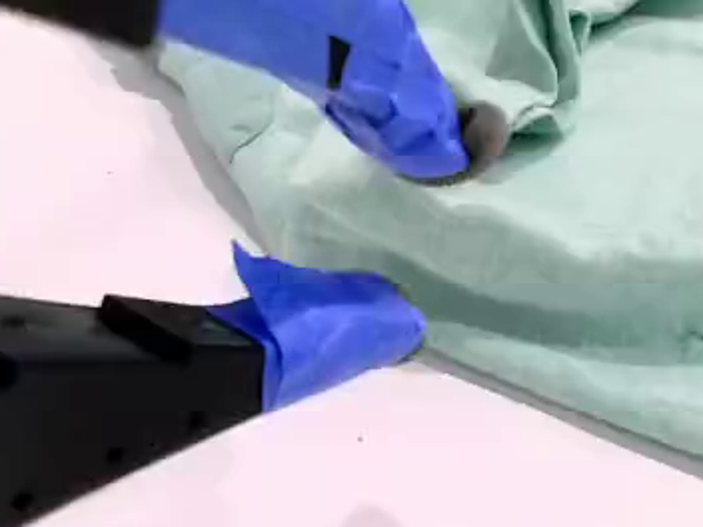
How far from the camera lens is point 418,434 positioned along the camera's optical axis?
0.554 feet

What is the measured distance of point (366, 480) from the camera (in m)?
0.161

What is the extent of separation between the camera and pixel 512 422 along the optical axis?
0.549ft

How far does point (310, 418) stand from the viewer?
0.177 meters

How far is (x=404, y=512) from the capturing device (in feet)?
0.502

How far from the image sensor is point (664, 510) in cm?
14.4

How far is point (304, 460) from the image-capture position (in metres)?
0.168

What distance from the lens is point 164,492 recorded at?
0.167 meters

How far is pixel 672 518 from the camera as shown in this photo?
14.2 cm

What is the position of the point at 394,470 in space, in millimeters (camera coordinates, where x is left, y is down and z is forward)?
(-8, 44, 162)
